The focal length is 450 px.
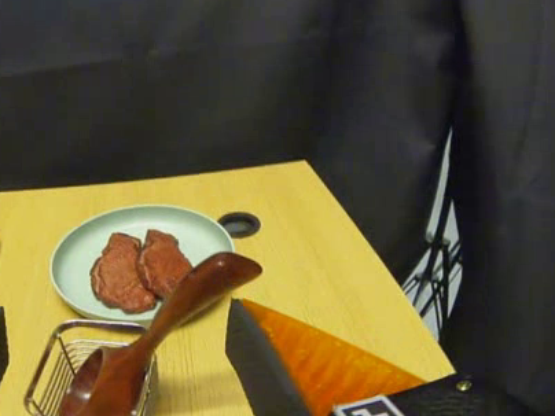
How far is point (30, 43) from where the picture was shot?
0.548 meters

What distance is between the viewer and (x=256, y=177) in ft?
2.091

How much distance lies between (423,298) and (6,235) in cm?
83.7

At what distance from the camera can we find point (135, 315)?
398mm

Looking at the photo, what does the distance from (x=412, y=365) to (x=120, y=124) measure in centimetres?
58.4

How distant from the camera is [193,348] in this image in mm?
380

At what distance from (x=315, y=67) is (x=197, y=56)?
198mm

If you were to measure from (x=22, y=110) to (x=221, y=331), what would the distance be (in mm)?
512

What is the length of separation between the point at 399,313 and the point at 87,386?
0.957 ft

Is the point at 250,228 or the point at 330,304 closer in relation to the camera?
the point at 330,304

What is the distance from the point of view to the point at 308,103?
73.1cm

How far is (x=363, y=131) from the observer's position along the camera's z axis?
0.734m

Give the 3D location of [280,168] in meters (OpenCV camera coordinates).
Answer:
(0.006, -0.066, 0.663)

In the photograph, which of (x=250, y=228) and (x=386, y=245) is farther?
(x=386, y=245)

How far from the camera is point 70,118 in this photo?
2.092ft

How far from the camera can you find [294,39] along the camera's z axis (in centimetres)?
66.4

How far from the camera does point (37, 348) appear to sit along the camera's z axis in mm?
354

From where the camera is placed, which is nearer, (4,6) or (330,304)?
(330,304)

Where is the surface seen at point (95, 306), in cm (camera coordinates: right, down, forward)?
(-16.9, 11.6, 40.0)

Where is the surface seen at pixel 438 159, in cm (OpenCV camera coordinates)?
(29.5, -8.0, 75.3)

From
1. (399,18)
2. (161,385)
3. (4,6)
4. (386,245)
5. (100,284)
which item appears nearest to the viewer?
(161,385)

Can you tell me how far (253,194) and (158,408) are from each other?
35.4 centimetres

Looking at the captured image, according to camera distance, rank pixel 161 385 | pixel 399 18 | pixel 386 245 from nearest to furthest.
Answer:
pixel 161 385, pixel 399 18, pixel 386 245
